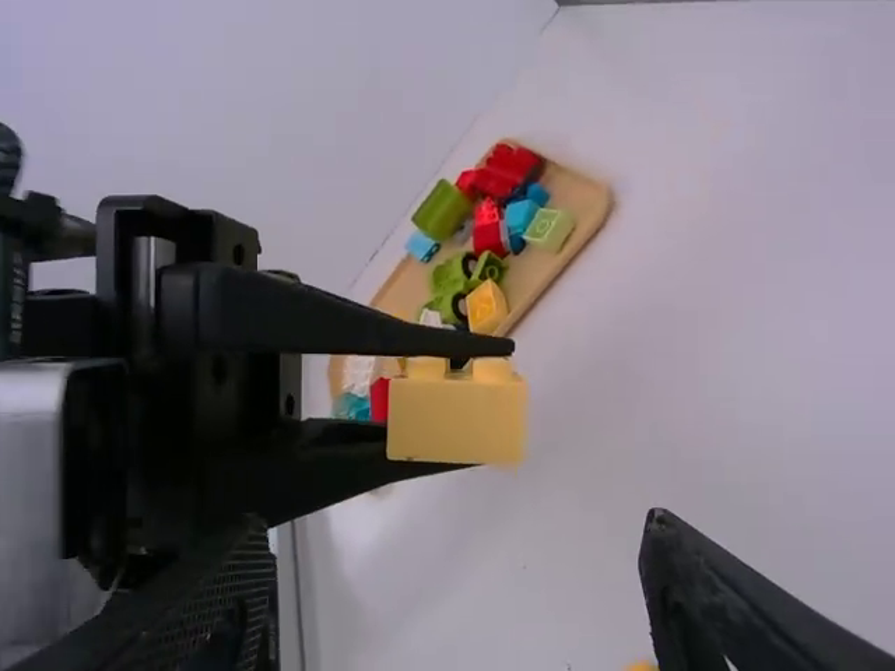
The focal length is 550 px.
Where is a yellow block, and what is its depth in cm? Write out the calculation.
Pixel: (449, 418)
Edge pixels: (389, 410), (526, 410)
Apparent size = 526 − 389 = 137 px
Real size ≈ 3.3 cm
Depth = focal length × real size ÷ apparent size = 550 × 3.3 ÷ 137 = 13.2 cm
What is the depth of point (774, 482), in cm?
27.4
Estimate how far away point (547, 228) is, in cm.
48.4
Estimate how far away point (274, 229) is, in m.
0.77
